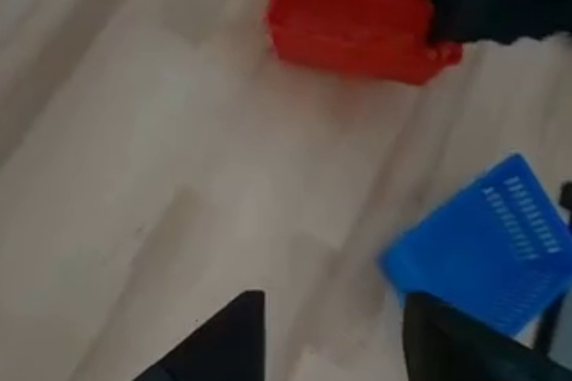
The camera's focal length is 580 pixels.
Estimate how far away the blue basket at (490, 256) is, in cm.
49.0
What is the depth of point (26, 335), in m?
0.381
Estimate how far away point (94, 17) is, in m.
0.439
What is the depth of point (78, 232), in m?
0.405
